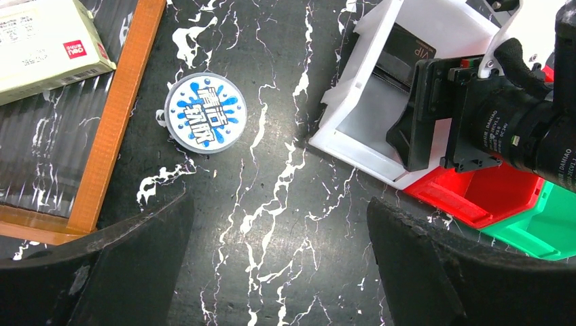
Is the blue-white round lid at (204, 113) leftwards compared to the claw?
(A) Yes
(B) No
A
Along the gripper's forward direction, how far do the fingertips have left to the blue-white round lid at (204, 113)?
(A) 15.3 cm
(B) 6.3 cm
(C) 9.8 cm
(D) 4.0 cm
C
